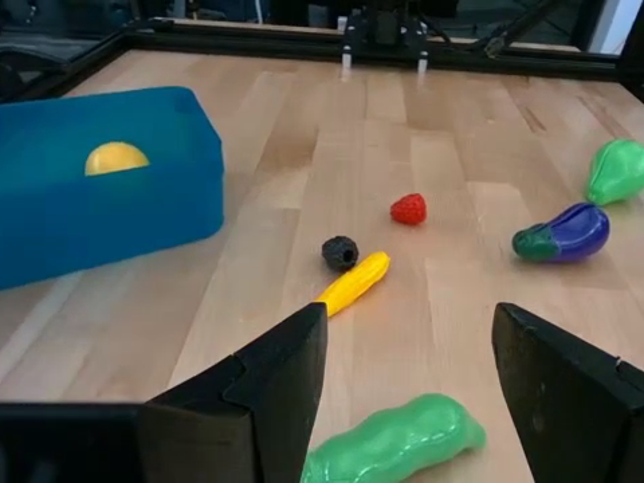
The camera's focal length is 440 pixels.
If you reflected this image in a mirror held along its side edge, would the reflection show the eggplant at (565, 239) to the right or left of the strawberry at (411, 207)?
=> Left.
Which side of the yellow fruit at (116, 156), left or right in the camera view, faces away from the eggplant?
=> Left.
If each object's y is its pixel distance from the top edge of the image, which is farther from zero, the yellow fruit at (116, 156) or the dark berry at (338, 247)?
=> The dark berry.
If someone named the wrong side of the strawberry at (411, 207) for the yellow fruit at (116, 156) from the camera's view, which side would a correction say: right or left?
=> Left.
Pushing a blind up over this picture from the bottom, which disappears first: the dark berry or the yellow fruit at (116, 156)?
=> The dark berry.
